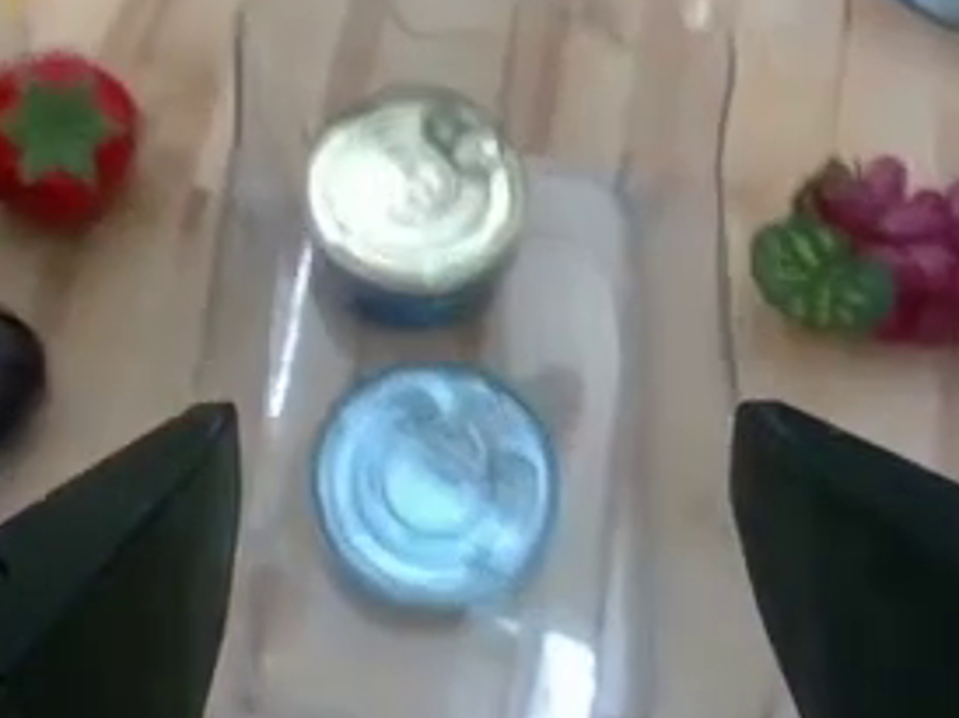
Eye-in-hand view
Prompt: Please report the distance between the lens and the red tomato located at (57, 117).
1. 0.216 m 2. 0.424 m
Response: 2.

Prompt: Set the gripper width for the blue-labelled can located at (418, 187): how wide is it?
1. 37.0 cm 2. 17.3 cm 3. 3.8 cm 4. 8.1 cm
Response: 4.

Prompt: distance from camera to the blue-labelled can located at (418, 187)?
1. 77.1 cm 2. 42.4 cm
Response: 2.

